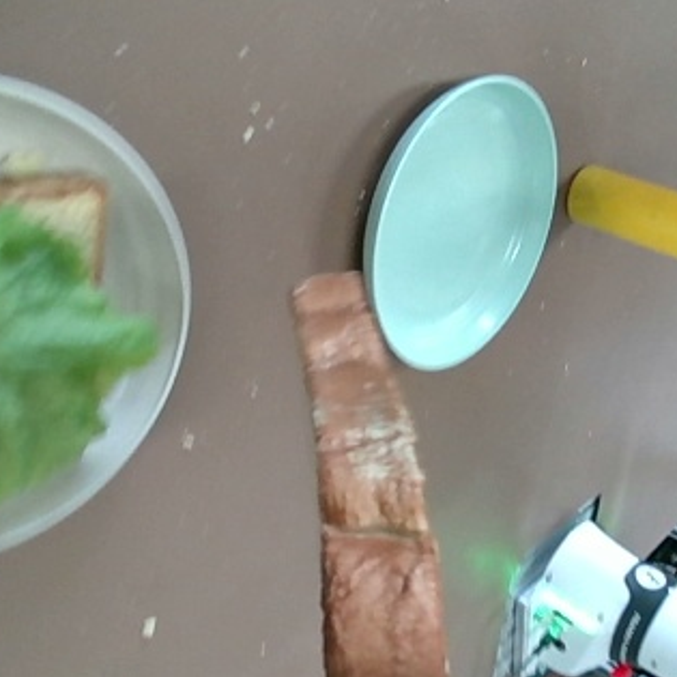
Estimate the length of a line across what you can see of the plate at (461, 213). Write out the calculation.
Real span ≈ 19.3 cm
Edge pixels: (411, 363), (507, 75)
Apparent span = √((507 - 411)² + (363 - 75)²) = 304 px
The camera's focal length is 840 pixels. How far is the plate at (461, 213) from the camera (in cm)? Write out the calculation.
Depth = focal length · real span / apparent span = 840 · 19.3 / 304 = 53.3 cm
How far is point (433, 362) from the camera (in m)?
0.588
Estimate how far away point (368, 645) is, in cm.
11.5
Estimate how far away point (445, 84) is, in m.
0.516
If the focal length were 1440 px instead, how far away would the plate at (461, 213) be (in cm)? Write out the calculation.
Depth = focal length · real span / apparent span = 1440 · 19.3 / 304 = 91.4 cm
